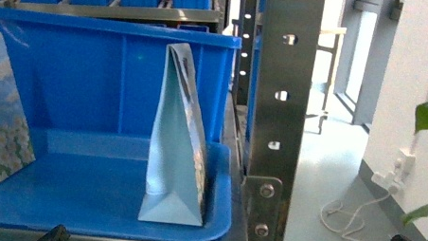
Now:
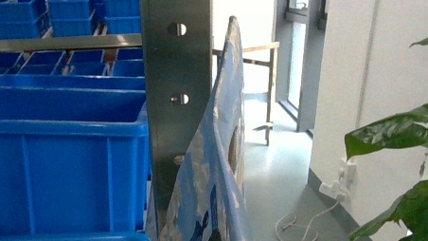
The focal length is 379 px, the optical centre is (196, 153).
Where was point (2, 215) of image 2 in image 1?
[94, 112]
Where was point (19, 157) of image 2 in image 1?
[117, 57]
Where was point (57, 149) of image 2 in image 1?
[152, 53]
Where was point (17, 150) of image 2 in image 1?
[117, 50]
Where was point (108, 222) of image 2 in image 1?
hidden
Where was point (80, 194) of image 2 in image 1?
hidden
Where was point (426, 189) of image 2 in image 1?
out of view
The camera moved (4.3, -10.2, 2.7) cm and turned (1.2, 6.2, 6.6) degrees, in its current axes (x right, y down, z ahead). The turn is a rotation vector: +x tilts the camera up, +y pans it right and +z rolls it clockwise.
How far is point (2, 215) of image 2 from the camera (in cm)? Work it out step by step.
In image 1: (94, 112)
Lens distortion: small
Without the rotation = (94, 112) rotated by (-1.2, -6.2, -6.6) degrees = (45, 133)
Shift in y = 133 - 215 = -82 px
Pixels from centre = 133 - 153 = -20 px
Depth = (focal length * move down - pixels from centre * move ahead) / shift = (379 * (-10.2) - (-20) * 2.7) / (-82) = (-3865.8 - (-54)) / (-82) = -3811.8 / (-82) = 46.5 cm
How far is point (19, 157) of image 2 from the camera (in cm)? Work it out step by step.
In image 1: (117, 57)
Lens distortion: small
Without the rotation = (117, 57) rotated by (-1.2, -6.2, -6.6) degrees = (63, 75)
Shift in y = 75 - 157 = -82 px
Pixels from centre = 75 - 153 = -78 px
Depth = (focal length * move down - pixels from centre * move ahead) / shift = (379 * (-10.2) - (-78) * 2.7) / (-82) = (-3865.8 - (-210.6)) / (-82) = -3655.2 / (-82) = 44.6 cm
